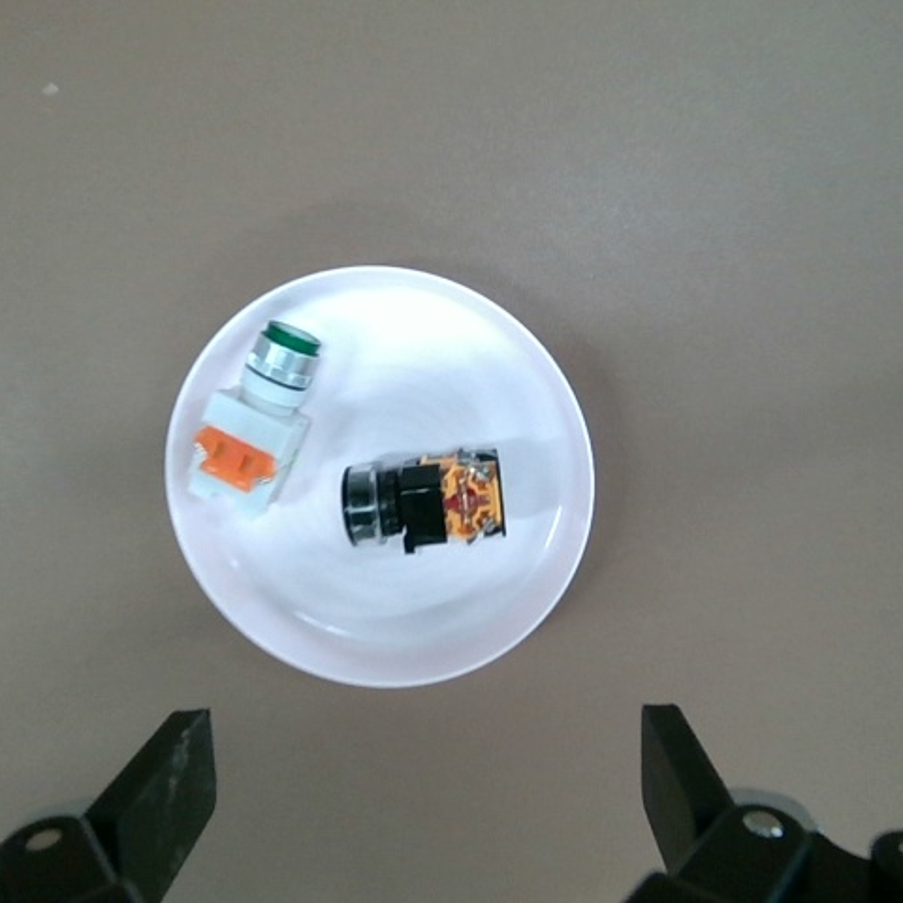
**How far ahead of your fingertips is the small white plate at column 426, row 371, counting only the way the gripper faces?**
Looks like 16.4 cm.

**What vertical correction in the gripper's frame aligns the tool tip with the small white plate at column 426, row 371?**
The gripper should go 7.7 cm up.

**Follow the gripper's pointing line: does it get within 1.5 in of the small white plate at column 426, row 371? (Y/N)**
N

